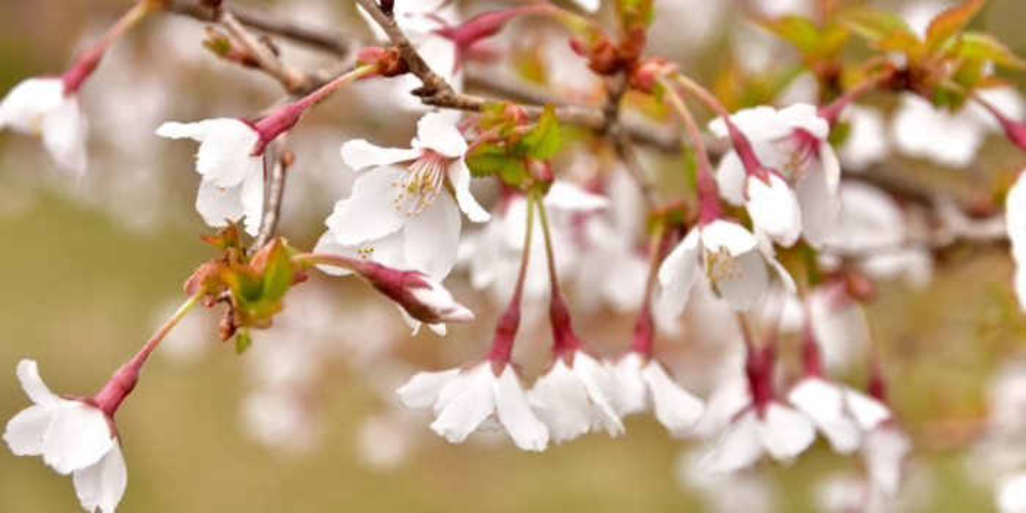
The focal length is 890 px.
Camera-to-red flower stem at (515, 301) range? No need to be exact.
Approx. 148 millimeters

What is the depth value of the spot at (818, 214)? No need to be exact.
Approx. 146 millimeters

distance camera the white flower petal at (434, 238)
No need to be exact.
Approx. 135 millimeters

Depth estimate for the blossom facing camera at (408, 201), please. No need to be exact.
Approx. 137 millimeters

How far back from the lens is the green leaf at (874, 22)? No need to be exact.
Approx. 167 millimeters

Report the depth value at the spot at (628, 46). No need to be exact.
Approx. 156 millimeters

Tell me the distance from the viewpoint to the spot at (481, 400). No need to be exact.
Approx. 137 millimeters

